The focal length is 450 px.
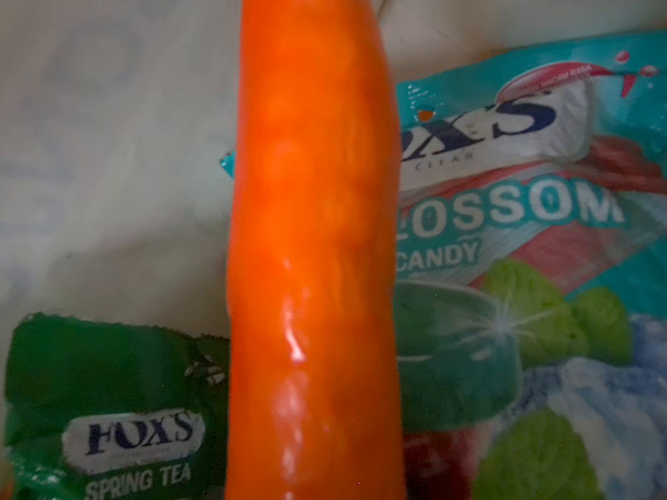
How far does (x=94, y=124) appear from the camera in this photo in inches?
4.27

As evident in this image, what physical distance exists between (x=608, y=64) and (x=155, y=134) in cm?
11.7

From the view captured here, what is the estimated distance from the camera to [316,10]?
0.241 feet

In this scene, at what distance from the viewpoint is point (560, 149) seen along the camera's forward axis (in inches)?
4.28

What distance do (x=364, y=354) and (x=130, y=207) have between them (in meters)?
0.09

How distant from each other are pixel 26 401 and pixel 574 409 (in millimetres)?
122

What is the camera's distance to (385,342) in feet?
0.24

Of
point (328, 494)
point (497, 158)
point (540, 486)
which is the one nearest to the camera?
point (328, 494)

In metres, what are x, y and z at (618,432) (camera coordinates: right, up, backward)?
(0.055, -0.033, -0.091)

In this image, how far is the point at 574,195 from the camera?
105 millimetres

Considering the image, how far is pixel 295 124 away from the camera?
0.234 ft

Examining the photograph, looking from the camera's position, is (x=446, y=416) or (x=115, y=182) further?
(x=115, y=182)

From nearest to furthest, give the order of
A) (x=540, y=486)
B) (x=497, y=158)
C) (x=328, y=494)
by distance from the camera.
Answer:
(x=328, y=494)
(x=540, y=486)
(x=497, y=158)

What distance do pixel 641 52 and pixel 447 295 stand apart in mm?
74

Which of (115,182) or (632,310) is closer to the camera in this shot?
(632,310)

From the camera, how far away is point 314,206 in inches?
2.76

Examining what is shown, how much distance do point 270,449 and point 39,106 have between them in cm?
8.5

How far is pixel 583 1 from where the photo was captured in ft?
0.39

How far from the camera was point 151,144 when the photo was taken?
12.3 cm

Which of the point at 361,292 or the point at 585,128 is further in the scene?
the point at 585,128

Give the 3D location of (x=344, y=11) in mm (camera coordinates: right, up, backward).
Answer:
(2, 36, -74)

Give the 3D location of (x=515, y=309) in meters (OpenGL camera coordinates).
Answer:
(0.039, -0.012, -0.101)

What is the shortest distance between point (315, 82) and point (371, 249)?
26 mm
